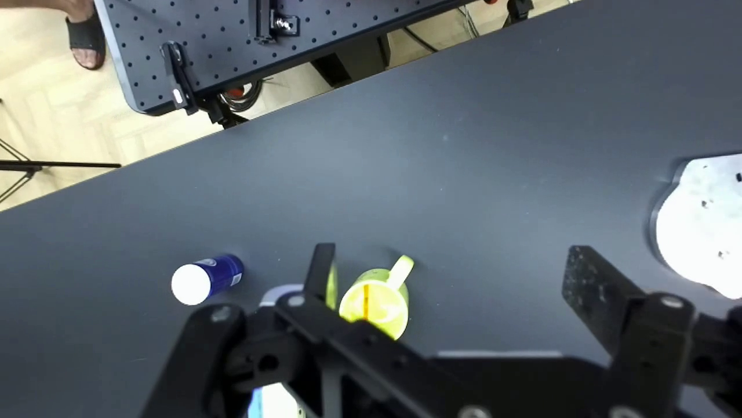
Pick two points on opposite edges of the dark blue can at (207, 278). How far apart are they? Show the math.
Physical size ≈ 4.9 cm
Edges: (201, 259), (213, 294)
Size in pixels = √((213 - 201)² + (294 - 259)²) = 37 px
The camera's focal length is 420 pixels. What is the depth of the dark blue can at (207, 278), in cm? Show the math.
Depth = focal length · physical size / size in pixels = 420 · 4.9 / 37 = 55.6 cm
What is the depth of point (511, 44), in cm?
59.3
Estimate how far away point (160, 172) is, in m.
0.657
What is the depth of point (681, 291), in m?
0.585
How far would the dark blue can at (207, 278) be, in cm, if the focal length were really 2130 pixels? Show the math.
Depth = focal length · physical size / size in pixels = 2130 · 4.9 / 37 = 282.1 cm
